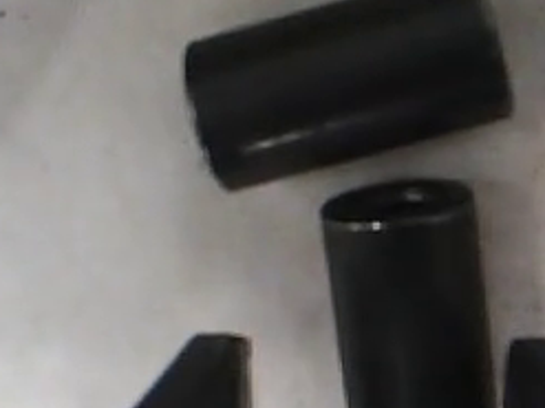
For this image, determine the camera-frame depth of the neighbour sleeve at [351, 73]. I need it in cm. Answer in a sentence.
From the lens, the neighbour sleeve at [351, 73] is about 12.1 centimetres away.
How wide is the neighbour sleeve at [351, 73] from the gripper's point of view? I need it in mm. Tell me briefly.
For the neighbour sleeve at [351, 73], the width is 18 millimetres.
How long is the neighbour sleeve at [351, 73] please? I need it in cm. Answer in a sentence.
The real-world length of the neighbour sleeve at [351, 73] comes to approximately 3.5 centimetres.
